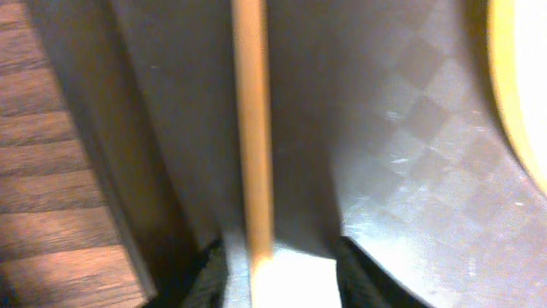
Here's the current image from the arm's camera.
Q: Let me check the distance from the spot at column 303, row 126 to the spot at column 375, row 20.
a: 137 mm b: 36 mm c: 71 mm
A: b
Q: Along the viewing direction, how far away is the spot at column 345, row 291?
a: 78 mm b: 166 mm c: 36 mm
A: a
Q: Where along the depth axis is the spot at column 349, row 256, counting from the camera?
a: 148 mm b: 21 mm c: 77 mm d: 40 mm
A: c
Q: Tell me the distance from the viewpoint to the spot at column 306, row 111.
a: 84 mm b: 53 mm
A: a
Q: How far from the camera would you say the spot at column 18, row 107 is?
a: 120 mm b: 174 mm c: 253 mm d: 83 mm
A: d
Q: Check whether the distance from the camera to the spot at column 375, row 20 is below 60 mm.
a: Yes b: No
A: b
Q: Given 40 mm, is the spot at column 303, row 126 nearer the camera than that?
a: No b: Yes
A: a
